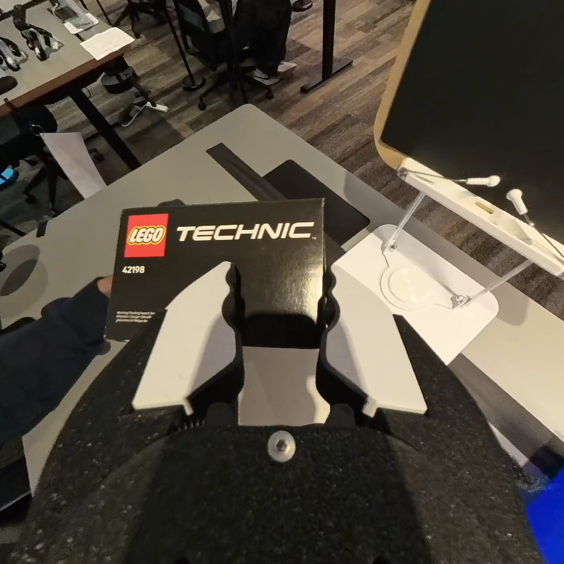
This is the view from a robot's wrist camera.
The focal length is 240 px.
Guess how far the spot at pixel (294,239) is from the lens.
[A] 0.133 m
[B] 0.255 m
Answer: A
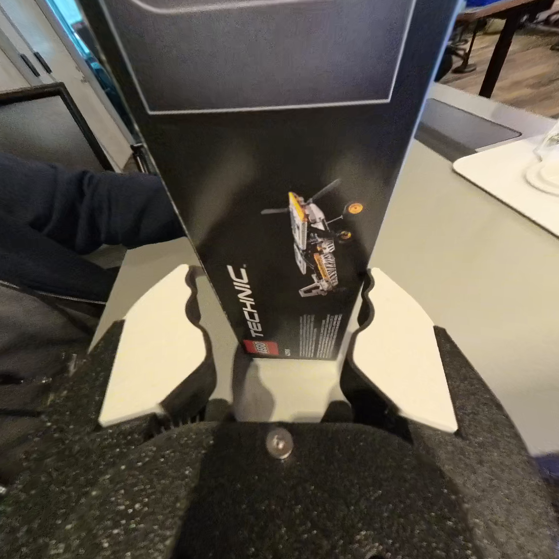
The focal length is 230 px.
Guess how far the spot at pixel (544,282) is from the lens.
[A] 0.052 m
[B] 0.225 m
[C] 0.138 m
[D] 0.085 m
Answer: B
